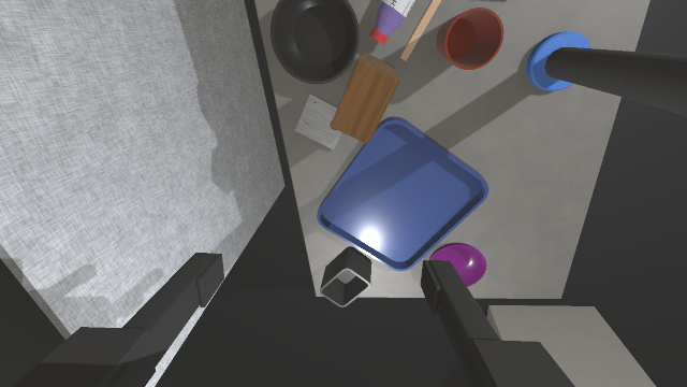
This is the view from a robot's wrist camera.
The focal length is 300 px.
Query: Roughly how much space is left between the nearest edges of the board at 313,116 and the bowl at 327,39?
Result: Around 0.033 m
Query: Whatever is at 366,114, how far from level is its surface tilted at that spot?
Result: Around 0°
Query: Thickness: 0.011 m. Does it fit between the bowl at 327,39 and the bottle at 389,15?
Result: Yes
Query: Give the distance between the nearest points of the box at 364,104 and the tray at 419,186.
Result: Around 0.024 m
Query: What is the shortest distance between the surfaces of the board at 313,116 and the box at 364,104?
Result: Around 0.017 m
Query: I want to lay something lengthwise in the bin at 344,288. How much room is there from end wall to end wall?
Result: Around 0.101 m
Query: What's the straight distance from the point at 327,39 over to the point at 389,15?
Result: Around 0.117 m
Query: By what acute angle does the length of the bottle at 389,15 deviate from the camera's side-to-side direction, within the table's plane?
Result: Around 60°
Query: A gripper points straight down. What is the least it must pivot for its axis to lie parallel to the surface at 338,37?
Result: Around 90°
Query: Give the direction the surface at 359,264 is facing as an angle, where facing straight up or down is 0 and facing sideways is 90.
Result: Around 90°
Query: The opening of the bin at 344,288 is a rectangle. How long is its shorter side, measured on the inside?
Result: Around 0.069 m
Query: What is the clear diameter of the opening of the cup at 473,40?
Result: Around 0.070 m
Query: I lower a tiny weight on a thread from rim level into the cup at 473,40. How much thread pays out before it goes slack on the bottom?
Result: Around 0.109 m
